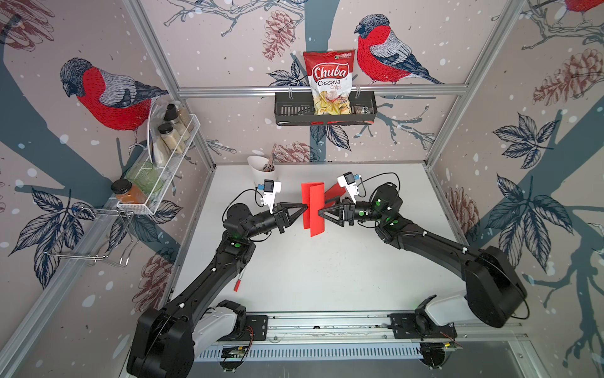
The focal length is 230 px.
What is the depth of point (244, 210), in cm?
57.9
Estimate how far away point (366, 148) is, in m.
1.236
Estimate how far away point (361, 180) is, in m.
0.675
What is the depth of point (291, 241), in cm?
95.1
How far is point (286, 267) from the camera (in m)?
0.887
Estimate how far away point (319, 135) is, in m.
1.172
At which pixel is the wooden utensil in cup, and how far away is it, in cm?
(267, 167), 111.1 cm
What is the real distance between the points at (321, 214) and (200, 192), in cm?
80.3
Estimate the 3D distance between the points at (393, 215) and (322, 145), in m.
0.663
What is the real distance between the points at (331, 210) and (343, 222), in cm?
4.7
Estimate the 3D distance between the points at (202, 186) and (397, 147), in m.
1.060
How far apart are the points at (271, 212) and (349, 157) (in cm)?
73.6
